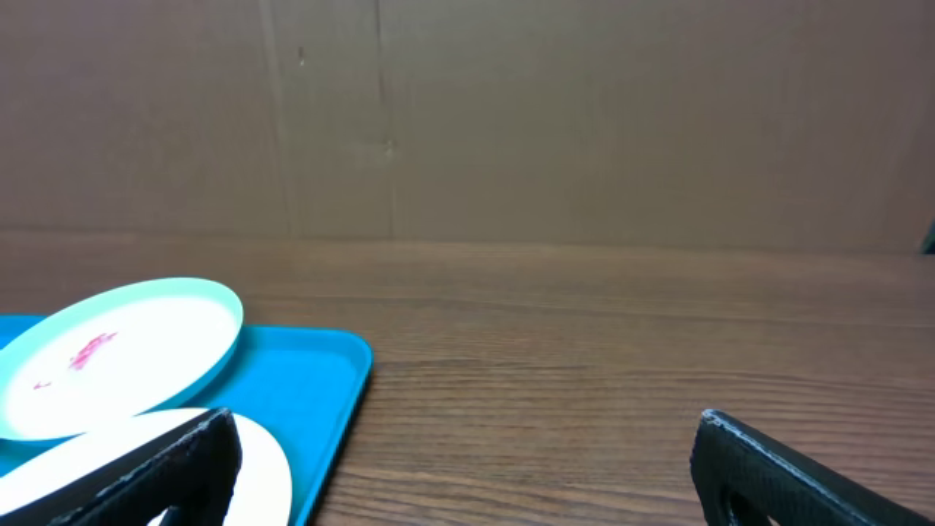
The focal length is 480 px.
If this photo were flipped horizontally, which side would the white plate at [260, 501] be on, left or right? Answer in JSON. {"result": "right"}
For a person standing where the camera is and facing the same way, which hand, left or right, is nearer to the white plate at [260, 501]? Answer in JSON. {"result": "left"}
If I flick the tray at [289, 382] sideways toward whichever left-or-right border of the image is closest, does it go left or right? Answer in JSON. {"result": "left"}
